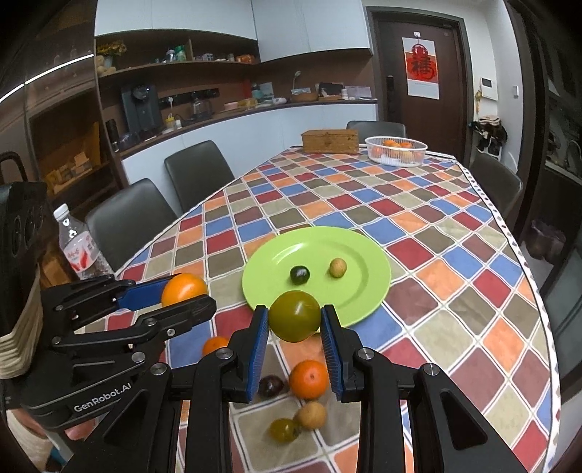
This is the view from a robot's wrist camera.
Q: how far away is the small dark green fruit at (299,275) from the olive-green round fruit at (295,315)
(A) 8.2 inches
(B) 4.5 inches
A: (A) 8.2 inches
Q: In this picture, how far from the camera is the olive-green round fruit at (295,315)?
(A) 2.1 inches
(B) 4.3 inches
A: (B) 4.3 inches
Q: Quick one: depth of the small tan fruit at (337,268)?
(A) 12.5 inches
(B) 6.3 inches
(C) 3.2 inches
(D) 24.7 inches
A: (A) 12.5 inches
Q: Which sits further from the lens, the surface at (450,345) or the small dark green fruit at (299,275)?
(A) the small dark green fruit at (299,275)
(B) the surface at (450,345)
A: (A) the small dark green fruit at (299,275)
